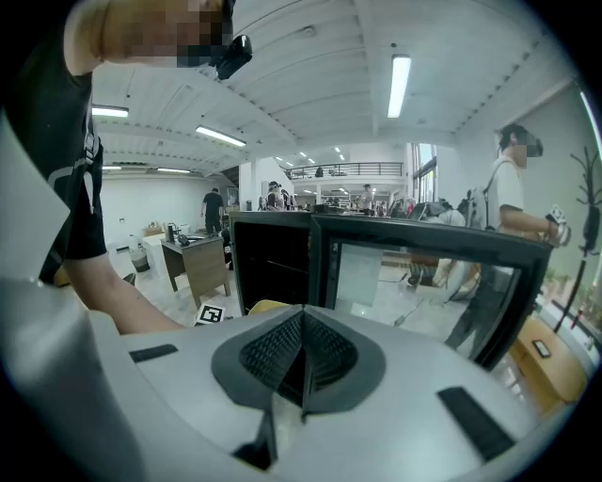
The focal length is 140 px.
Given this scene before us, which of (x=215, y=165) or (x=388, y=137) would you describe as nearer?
(x=388, y=137)

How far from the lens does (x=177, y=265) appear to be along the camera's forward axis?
1439mm

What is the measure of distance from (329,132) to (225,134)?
83.89 inches

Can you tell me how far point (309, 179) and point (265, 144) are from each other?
220.4 cm

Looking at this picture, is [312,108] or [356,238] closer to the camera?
[356,238]

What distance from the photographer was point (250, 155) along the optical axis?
3610 millimetres

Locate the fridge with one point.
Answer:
[267,264]

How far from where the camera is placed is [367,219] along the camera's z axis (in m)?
0.169

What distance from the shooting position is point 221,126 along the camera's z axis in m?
2.172

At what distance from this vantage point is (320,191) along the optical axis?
5.088 meters

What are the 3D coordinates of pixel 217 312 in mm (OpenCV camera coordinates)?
(-228, 194, 318)

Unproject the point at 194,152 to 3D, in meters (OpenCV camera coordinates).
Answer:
(-3.063, -2.393, 3.040)

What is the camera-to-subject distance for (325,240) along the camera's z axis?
0.724 ft

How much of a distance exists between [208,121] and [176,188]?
302.3cm

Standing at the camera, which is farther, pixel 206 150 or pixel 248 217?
pixel 206 150

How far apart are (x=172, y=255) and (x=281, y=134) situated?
2845 millimetres

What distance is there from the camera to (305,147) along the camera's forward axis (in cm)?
306.7

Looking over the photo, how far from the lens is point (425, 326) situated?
166 millimetres
